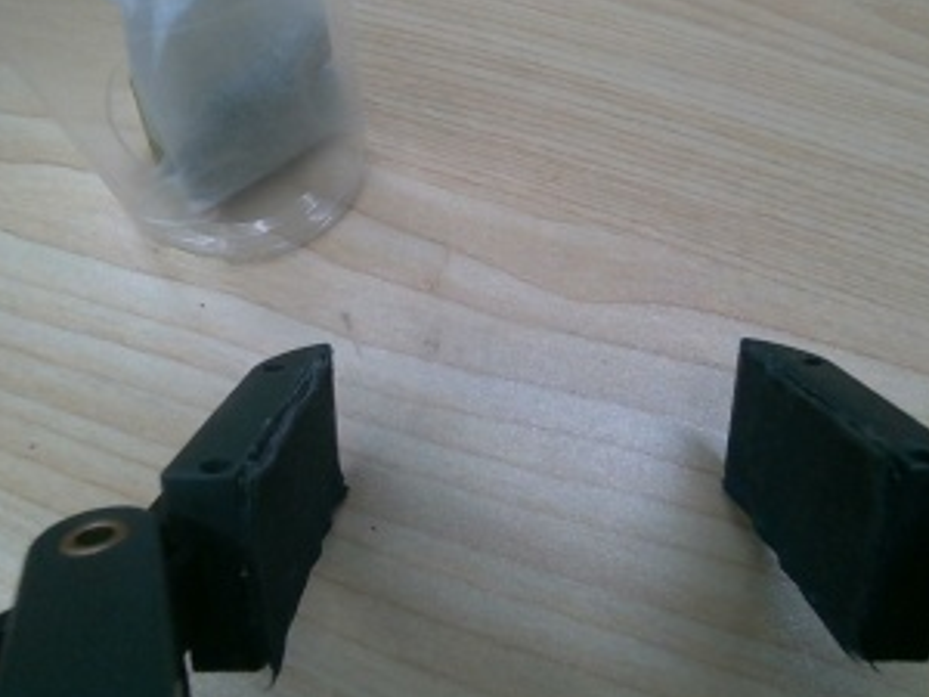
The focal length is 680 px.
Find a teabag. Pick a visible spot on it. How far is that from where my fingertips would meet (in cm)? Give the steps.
Where the fingertips would meet: pixel (532, 379), depth ≈ 11.2 cm
Teabag: pixel (227, 26), depth ≈ 10.5 cm
Ahead = object depth - fingertip depth = 10.5 - 11.2 = -0.7 cm
Right of the fingertips ≈ -4.8 cm
Down from the fingertips ≈ -5.6 cm
Distance = √(ahead² + right² + down²) = √((-0.7)² + (-4.8)² + (-5.6)²) = 7.4 cm
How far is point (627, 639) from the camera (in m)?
0.09
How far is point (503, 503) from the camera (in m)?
0.10
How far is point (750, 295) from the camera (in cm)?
12.4
